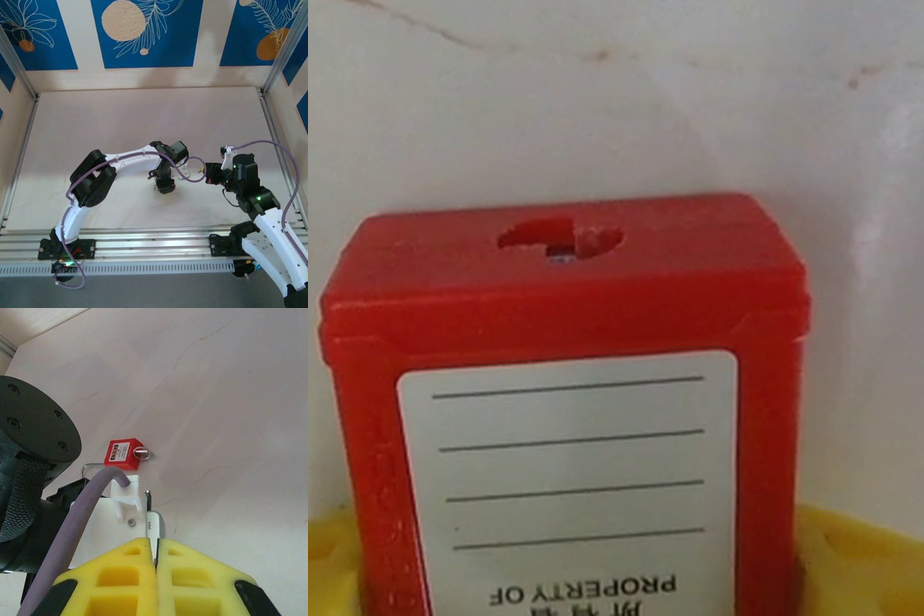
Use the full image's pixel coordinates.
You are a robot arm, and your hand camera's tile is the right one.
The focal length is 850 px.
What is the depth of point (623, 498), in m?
0.071
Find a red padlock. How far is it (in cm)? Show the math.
Pixel: (567, 365)
Edges: (349, 468), (797, 449)
Apparent span = sqrt((797 - 349)^2 + (468 - 449)^2) = 448 px
True span ≈ 3.7 cm
Depth = focal length * true span / apparent span = 850 * 3.7 / 448 = 7.0 cm
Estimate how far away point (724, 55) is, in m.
0.079
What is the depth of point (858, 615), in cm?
6.6
